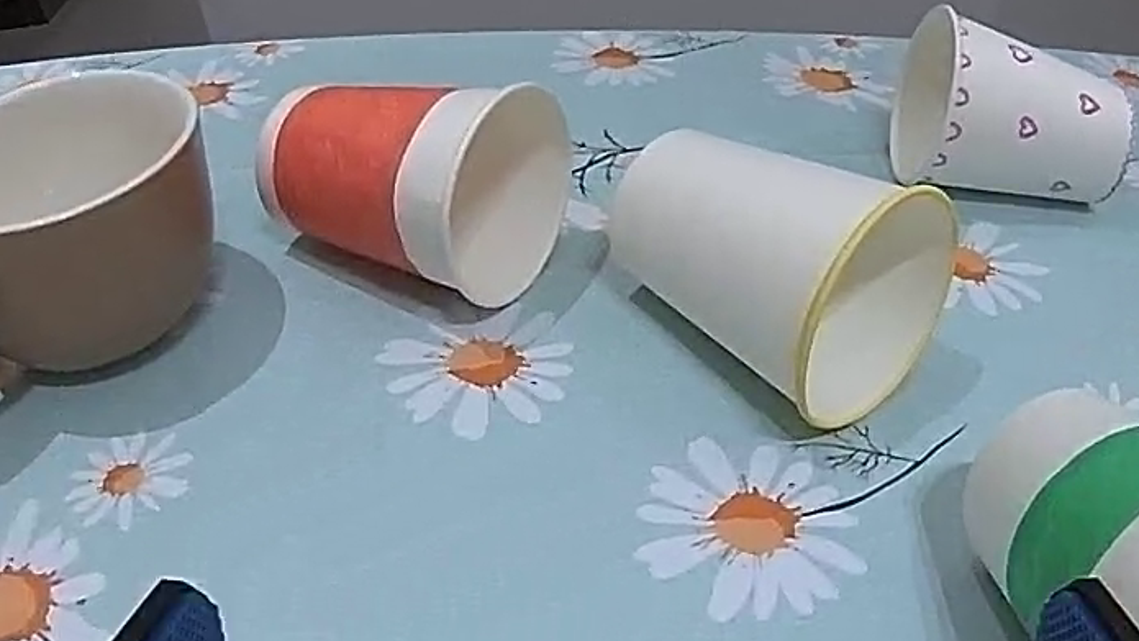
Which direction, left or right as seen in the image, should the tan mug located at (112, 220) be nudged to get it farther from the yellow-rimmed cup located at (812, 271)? left
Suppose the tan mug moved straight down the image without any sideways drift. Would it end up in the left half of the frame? yes
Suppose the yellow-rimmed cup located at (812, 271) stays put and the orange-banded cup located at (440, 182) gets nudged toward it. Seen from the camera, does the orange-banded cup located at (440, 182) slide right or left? right
